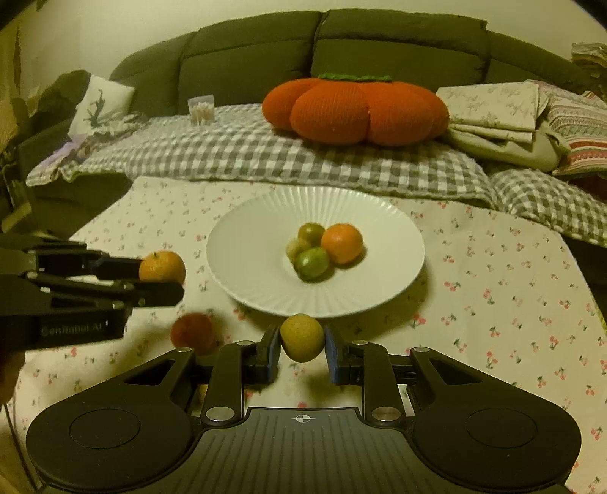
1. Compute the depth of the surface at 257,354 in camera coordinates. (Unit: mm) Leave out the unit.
99
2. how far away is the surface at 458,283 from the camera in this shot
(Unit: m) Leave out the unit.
0.264
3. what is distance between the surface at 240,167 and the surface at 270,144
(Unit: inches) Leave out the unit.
2.6
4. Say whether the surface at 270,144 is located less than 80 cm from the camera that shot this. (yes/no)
yes
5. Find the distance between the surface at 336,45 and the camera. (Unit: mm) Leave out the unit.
746
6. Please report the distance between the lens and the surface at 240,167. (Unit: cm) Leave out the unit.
45.7
